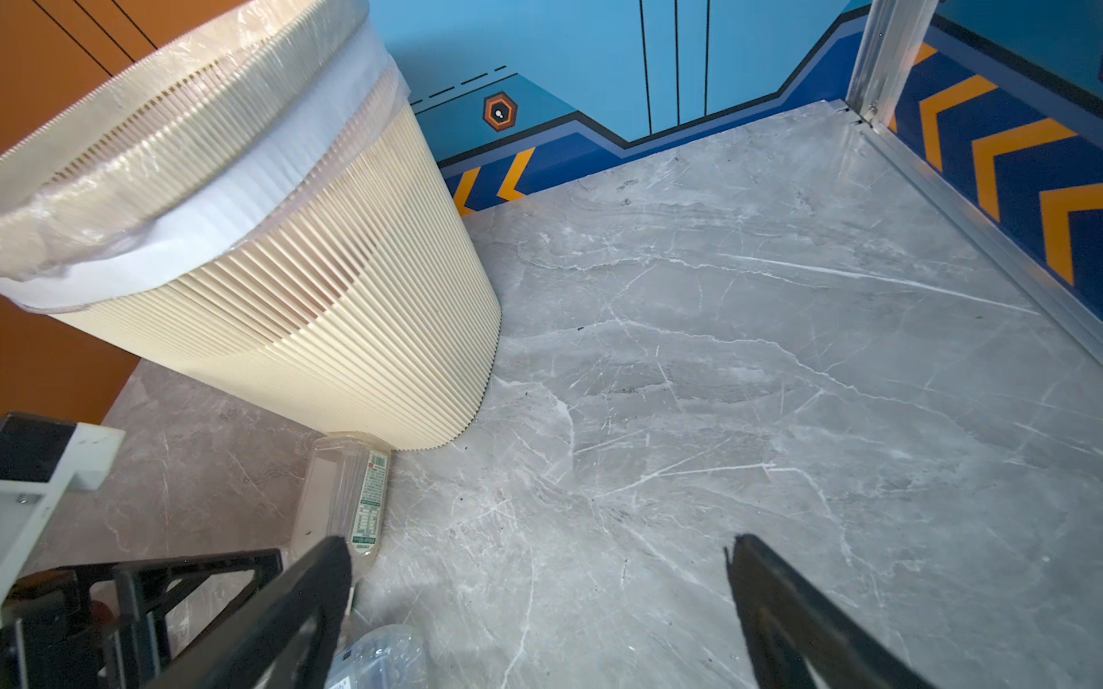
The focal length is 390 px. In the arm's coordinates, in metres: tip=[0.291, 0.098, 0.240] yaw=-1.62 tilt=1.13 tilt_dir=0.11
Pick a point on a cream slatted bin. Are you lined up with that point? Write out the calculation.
Cream slatted bin: pixel (339, 321)
Going straight down, the gripper lands at: (639, 608)
Error right in the image ≈ -0.140 m
Error up in the image ≈ 0.132 m
Image right, in the arm's axes = (cos(yaw), sin(yaw)) = (cos(-1.62), sin(-1.62)) = (-0.049, -0.999)
Image up, in the arm's axes = (-sin(yaw), cos(yaw)) = (0.999, -0.049)
Move = error right · image right + error up · image up = -0.140 · (-0.049, -0.999) + 0.132 · (0.999, -0.049) = (0.139, 0.133) m
New position = tip + move = (0.291, 0.098) + (0.139, 0.133) = (0.430, 0.231) m
Distance to move = √(0.139² + 0.133²) = 0.192 m
Lined up (within 0.02 m)? 0.192 ≥ 0.02, so no
